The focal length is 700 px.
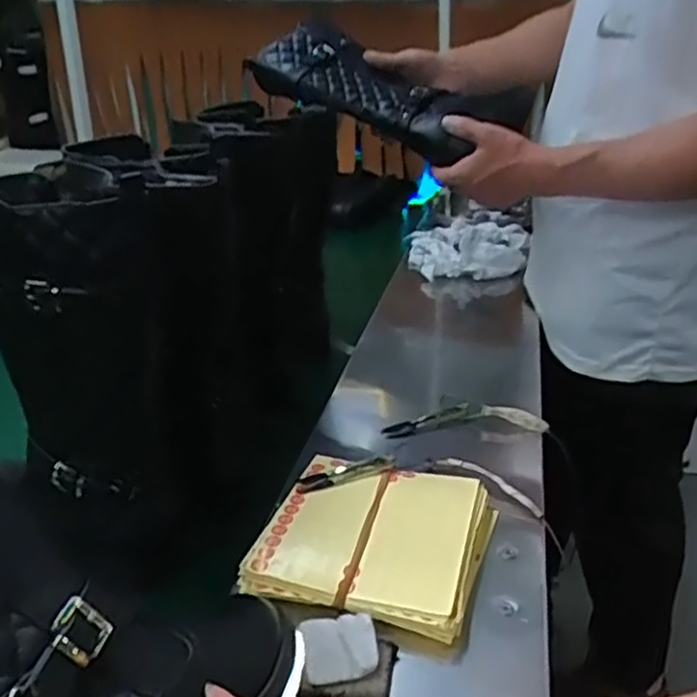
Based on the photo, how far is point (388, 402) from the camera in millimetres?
1851

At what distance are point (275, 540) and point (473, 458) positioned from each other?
0.984ft

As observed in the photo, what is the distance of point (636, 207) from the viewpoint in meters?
0.837

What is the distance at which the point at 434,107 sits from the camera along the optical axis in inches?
34.06

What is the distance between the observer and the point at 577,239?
903 millimetres

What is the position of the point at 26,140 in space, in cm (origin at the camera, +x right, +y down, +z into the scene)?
(-104.2, -67.3, 226.3)

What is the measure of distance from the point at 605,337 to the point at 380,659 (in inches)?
22.44

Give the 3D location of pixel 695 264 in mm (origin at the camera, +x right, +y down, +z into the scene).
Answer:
(429, -103, 866)

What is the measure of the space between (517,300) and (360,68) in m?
0.611

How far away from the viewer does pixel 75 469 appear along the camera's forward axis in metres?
0.552

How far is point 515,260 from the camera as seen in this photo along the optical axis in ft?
3.929

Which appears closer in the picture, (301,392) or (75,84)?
(301,392)

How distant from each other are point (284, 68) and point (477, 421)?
51.7 cm

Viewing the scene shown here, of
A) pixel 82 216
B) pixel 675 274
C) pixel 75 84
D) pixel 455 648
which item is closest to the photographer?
pixel 82 216

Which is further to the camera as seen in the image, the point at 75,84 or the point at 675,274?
the point at 75,84

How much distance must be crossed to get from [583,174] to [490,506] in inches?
15.50

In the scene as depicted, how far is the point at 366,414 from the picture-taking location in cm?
180.4

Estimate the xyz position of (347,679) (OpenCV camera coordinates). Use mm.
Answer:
(-1, 221, 466)

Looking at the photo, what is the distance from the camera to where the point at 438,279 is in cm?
118.3

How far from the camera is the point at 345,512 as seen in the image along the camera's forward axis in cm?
61.3

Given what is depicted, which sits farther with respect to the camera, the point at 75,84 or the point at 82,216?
the point at 75,84

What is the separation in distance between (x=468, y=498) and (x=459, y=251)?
64.8 centimetres

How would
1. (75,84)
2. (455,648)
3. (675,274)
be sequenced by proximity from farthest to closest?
(75,84), (675,274), (455,648)
